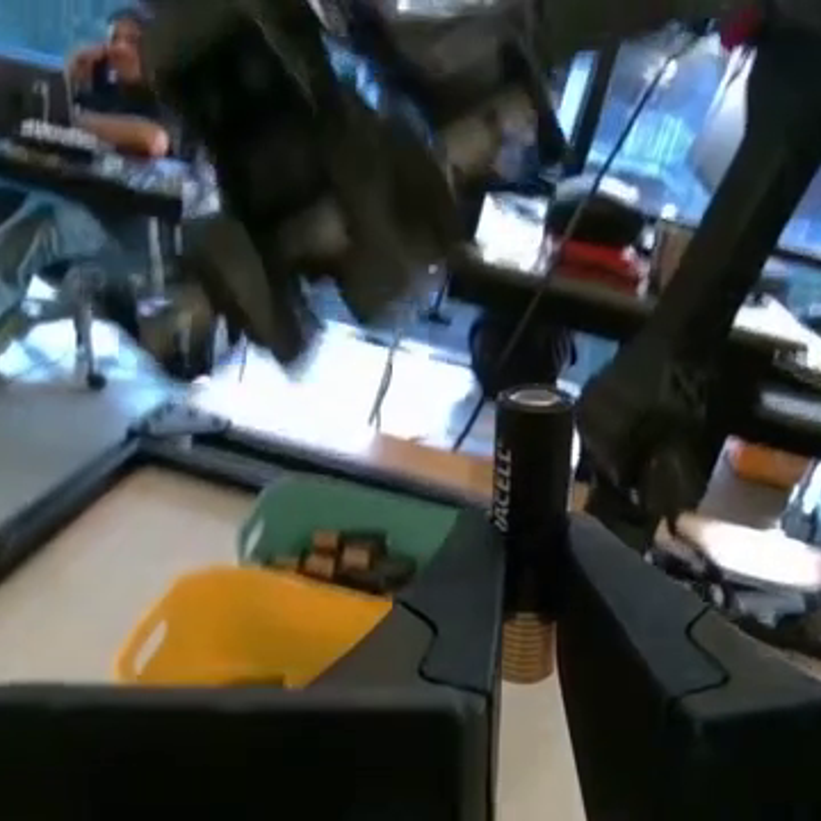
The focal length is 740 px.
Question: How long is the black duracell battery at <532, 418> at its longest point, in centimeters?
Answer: It's about 2.9 centimeters long.

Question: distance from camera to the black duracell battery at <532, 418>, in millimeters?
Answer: 91 millimeters.

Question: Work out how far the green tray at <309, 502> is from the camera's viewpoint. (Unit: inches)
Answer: Roughly 18.8 inches from the viewpoint.

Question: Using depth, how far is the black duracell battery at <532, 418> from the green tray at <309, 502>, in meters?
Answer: Estimated: 0.402 meters.

